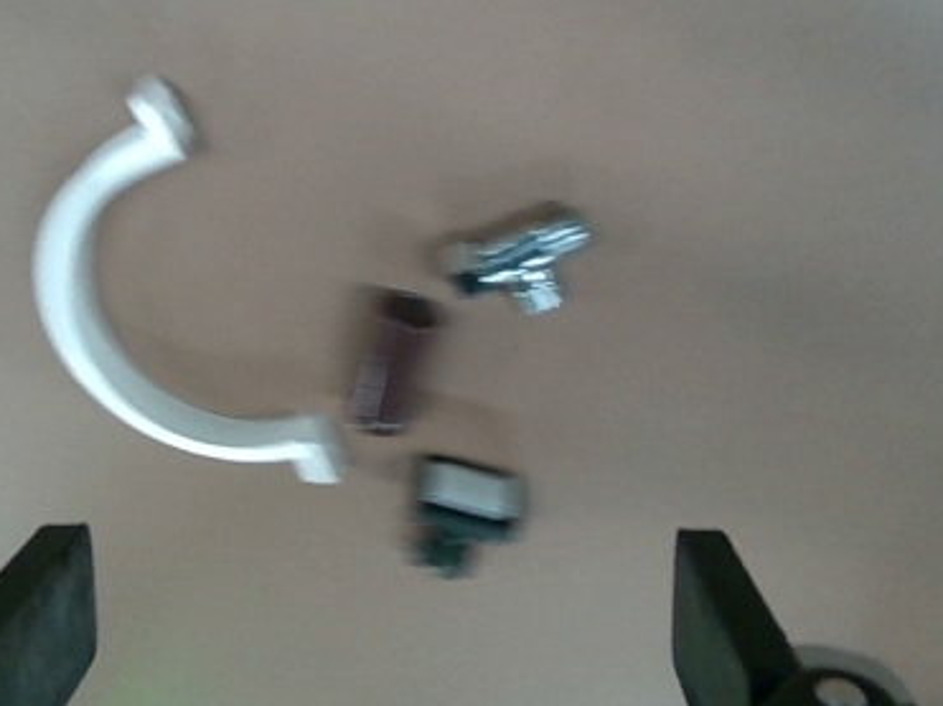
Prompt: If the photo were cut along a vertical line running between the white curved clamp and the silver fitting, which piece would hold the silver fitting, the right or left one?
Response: right

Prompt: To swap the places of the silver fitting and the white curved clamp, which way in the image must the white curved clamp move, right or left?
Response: right

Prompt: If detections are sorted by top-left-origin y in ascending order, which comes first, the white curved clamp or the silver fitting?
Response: the white curved clamp

